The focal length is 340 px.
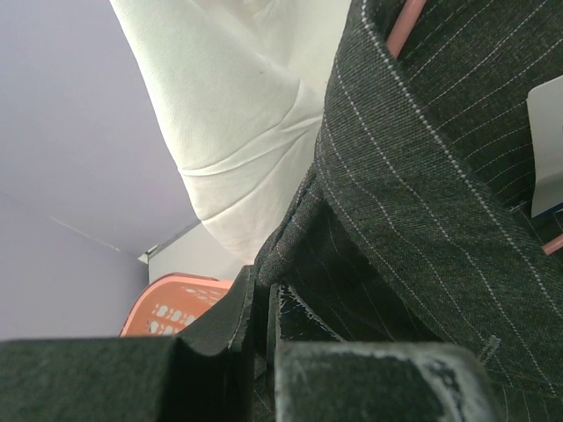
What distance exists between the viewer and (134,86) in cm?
54.7

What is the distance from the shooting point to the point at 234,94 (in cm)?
17.1

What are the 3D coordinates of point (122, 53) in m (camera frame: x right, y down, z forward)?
(-0.246, -0.243, 0.510)

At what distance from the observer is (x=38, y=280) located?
56.3cm

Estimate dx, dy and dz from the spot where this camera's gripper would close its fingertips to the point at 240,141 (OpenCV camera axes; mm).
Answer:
(-17, -65, 39)

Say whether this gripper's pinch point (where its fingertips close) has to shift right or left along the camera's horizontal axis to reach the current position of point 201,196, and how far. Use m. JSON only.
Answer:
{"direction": "left", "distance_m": 0.045}

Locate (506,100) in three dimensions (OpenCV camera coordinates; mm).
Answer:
(81, -42, 124)

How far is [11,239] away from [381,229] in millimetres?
681

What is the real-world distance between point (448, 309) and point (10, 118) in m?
0.666

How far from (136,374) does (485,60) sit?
13.4 centimetres

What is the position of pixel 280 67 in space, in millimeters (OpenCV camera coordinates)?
(-3, -79, 184)

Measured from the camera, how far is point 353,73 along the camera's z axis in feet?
0.223

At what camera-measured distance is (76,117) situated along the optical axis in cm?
55.4

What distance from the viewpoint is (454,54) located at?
11.2cm

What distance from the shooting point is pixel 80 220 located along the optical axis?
2.267 ft

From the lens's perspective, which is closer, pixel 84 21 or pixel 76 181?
pixel 84 21

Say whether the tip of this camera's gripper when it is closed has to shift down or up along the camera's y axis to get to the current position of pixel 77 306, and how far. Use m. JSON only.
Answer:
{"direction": "down", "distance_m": 0.139}

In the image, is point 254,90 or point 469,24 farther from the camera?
point 254,90

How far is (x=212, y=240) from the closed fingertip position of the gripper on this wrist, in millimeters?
572

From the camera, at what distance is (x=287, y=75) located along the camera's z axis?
0.186 m

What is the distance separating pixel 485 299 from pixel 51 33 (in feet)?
1.977

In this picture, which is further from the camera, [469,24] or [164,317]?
[164,317]

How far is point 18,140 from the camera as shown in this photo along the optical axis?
0.550m

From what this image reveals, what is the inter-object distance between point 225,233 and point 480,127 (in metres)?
0.173

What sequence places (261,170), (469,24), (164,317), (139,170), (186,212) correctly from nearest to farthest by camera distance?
(469,24)
(261,170)
(164,317)
(139,170)
(186,212)

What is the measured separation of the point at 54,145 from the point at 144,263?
0.333 meters

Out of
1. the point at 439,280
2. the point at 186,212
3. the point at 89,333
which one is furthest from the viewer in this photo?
the point at 186,212
